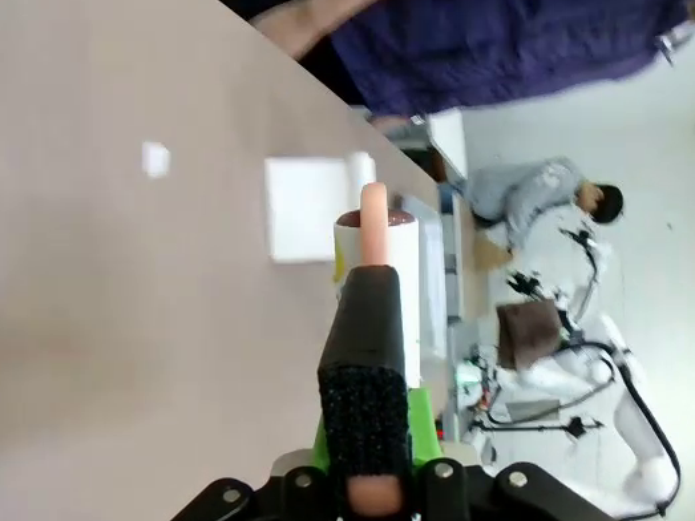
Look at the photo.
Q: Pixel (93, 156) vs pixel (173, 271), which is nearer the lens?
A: pixel (93, 156)
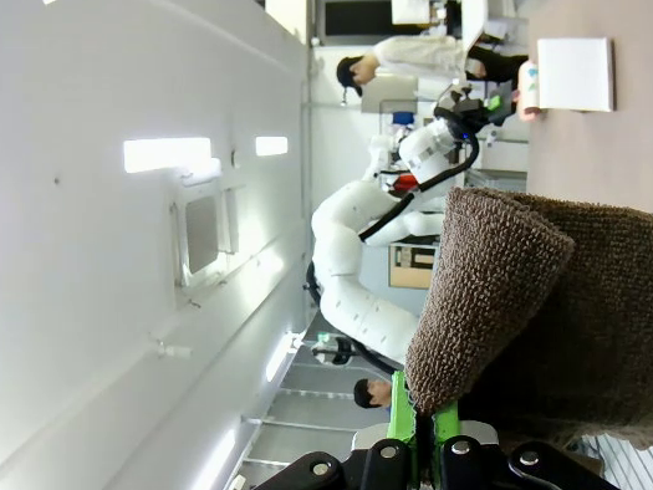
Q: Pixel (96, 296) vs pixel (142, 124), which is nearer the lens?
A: pixel (96, 296)
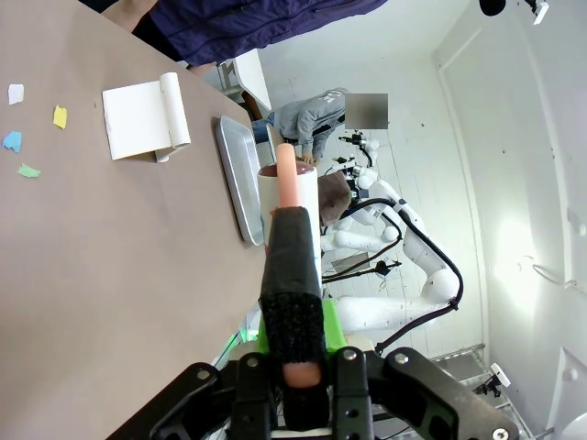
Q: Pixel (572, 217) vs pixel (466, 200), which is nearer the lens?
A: pixel (572, 217)
